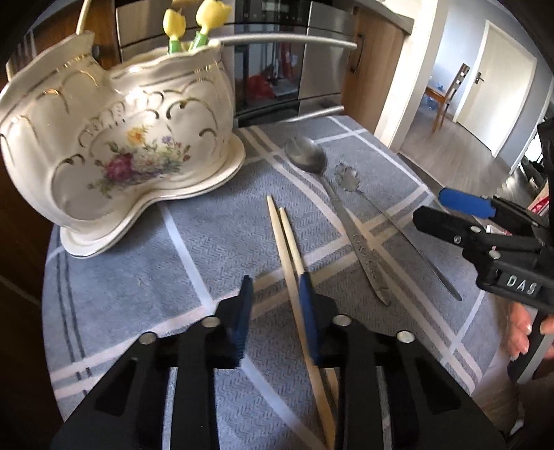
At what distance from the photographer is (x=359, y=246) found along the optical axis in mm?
155

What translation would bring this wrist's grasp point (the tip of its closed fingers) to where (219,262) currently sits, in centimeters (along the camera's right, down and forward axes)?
(-4.0, -1.2, 1.1)

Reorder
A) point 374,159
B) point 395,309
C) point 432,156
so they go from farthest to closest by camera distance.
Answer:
point 432,156
point 374,159
point 395,309

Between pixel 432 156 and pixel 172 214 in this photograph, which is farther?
pixel 432 156

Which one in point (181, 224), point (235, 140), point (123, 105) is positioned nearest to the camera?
point (123, 105)

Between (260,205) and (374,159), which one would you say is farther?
(374,159)

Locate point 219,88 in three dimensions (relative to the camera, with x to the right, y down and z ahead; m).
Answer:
(-0.036, -0.087, 0.107)

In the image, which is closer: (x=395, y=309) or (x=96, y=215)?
(x=96, y=215)

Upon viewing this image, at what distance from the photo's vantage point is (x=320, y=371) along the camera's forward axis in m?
0.104

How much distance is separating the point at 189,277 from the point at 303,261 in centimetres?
7.9

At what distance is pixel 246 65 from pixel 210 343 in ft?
1.478

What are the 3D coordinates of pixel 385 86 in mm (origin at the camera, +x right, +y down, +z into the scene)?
(493, -653, 721)

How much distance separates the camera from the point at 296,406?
9.1cm

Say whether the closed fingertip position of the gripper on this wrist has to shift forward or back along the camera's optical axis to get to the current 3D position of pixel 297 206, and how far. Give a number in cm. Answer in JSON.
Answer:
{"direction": "forward", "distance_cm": 4.3}

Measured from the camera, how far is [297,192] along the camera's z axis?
18.2 cm

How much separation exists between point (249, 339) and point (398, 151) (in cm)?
144.4

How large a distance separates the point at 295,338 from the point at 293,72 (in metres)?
0.530

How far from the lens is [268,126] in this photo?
0.788ft

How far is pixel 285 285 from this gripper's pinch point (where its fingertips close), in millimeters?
8

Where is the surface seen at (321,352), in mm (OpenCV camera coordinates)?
(16, 45, 66)

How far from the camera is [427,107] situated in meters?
2.112

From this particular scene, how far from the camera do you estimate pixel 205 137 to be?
4.67 inches

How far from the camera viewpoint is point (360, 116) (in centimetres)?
75.9

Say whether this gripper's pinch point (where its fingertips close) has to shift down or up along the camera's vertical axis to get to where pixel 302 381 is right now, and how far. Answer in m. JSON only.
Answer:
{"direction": "down", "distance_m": 0.055}

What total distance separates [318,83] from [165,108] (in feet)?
1.801

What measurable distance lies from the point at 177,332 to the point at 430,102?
3484mm

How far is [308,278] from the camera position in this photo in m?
0.116
